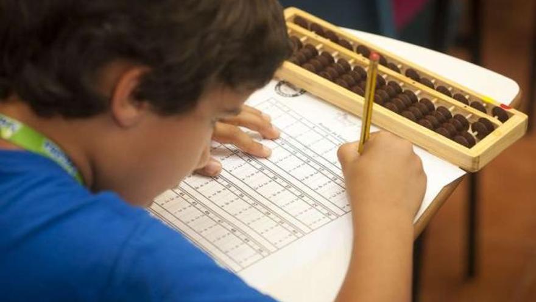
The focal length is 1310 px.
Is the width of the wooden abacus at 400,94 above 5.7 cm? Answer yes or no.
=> yes
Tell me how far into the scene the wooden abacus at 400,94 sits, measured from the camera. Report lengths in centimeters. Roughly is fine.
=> Approximately 137 cm.
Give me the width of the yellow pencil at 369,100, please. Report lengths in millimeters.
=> Around 7 mm across.
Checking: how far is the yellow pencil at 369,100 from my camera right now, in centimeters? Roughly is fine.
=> Roughly 123 cm from the viewpoint.
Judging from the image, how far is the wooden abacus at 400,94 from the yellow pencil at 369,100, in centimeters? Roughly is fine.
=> 15 cm
